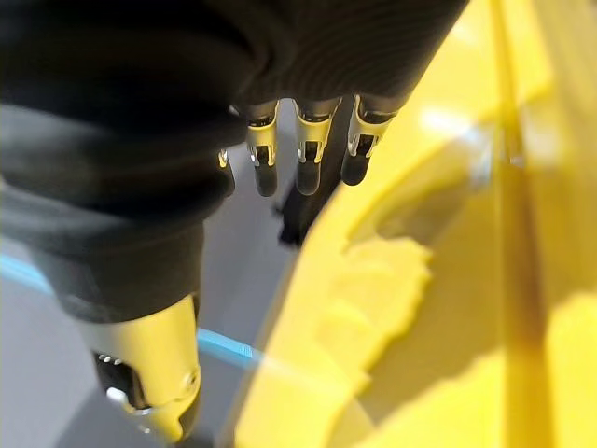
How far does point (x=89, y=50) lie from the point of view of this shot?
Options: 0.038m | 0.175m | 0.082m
0.038m
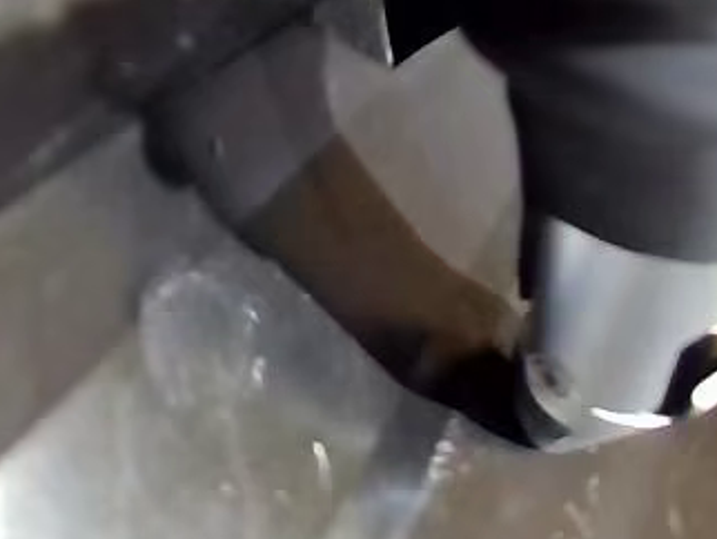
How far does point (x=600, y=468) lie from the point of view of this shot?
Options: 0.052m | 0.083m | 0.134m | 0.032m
0.134m
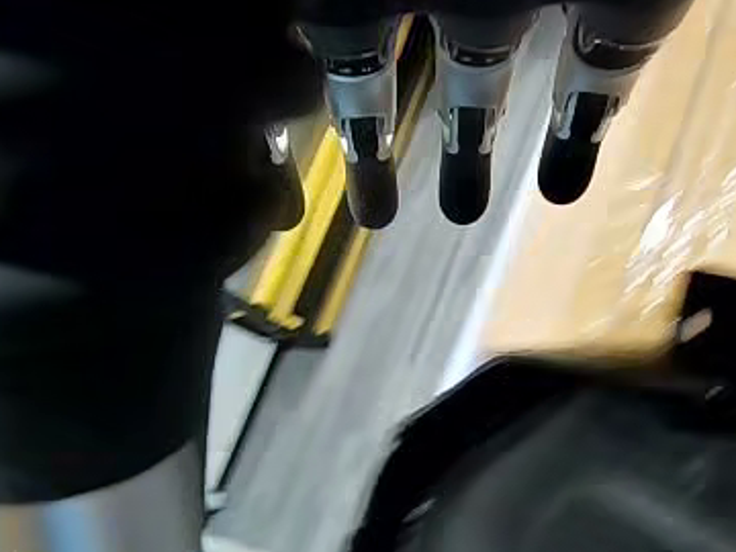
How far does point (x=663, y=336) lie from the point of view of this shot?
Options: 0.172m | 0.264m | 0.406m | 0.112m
0.172m
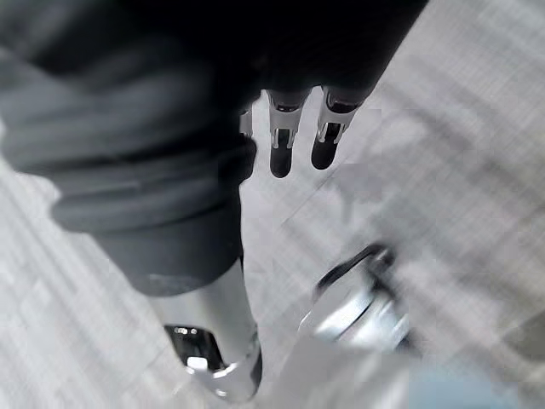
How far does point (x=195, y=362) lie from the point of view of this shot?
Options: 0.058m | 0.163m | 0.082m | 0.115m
0.082m
